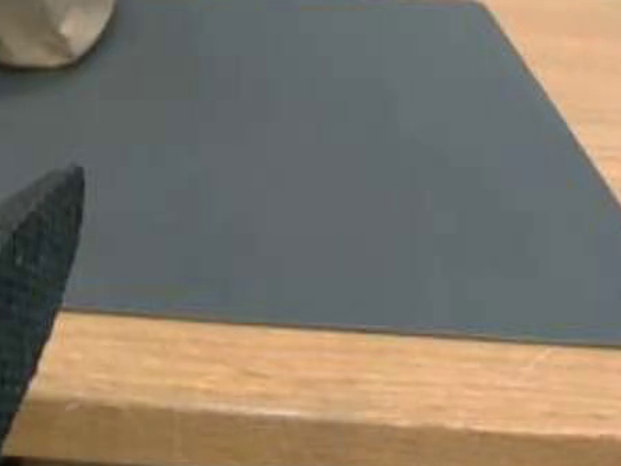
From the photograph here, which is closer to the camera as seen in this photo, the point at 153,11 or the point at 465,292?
the point at 465,292

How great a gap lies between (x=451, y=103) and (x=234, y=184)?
17.3 cm

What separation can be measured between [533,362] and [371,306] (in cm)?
6.6

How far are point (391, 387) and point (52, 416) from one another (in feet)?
0.394

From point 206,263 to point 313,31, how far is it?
27.9cm

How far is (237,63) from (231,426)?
0.909ft

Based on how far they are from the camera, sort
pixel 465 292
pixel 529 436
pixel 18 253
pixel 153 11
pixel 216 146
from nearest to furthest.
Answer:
1. pixel 18 253
2. pixel 529 436
3. pixel 465 292
4. pixel 216 146
5. pixel 153 11

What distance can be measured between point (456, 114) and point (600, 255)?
0.135 m

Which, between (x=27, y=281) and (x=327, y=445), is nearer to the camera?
(x=27, y=281)

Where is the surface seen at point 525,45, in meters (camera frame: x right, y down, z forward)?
(0.178, -0.116, 0.554)

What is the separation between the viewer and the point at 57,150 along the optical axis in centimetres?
36.4

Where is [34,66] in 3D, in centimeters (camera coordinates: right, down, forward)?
(-17.8, -8.1, 42.9)

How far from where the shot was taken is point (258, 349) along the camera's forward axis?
261 millimetres

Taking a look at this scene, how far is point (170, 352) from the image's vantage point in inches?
10.09

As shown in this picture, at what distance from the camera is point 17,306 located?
0.097 m

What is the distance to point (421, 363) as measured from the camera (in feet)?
0.859

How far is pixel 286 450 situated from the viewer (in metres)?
0.241

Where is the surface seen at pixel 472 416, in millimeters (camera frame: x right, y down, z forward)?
(57, 48, 243)

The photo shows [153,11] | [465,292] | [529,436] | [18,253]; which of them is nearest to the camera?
[18,253]

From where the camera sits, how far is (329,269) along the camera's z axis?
0.302m

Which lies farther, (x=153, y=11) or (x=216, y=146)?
(x=153, y=11)

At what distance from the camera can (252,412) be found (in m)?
0.239

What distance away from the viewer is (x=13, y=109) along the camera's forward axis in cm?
39.5
